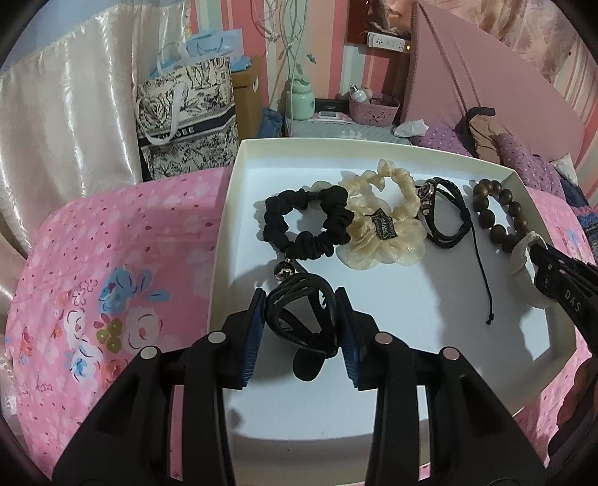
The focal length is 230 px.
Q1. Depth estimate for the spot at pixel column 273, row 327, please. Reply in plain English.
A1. From the lens, the spot at pixel column 273, row 327 is about 0.103 metres away.

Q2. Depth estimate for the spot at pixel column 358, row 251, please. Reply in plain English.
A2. From the lens, the spot at pixel column 358, row 251 is about 0.151 metres away.

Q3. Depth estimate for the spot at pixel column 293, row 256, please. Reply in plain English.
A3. From the lens, the spot at pixel column 293, row 256 is about 0.148 metres away.

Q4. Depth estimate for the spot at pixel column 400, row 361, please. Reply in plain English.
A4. From the lens, the spot at pixel column 400, row 361 is about 0.062 metres away.

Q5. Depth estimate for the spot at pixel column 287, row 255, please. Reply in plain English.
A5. From the lens, the spot at pixel column 287, row 255 is about 0.149 metres away.

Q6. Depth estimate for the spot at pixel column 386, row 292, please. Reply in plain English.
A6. From the lens, the spot at pixel column 386, row 292 is about 0.147 metres away.

